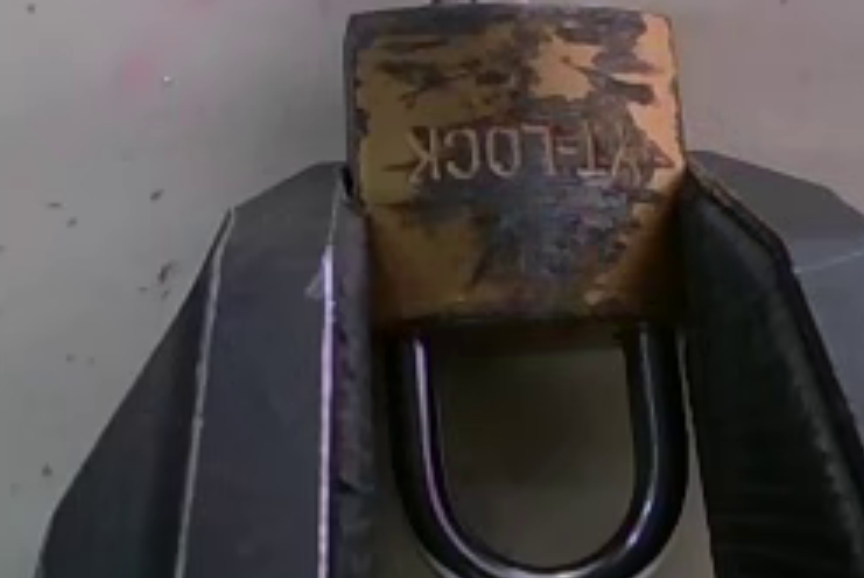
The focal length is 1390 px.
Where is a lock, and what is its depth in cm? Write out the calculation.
Location: (515, 127)
Edge pixels: (367, 222), (674, 211)
Size in pixels = sqrt((674 - 367)**2 + (222 - 211)**2) = 307 px
True size ~ 2.1 cm
Depth = focal length * true size / size in pixels = 1390 * 2.1 / 307 = 9.5 cm
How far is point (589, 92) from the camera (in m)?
0.099
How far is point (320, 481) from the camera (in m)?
0.066
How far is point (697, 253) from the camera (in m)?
0.090
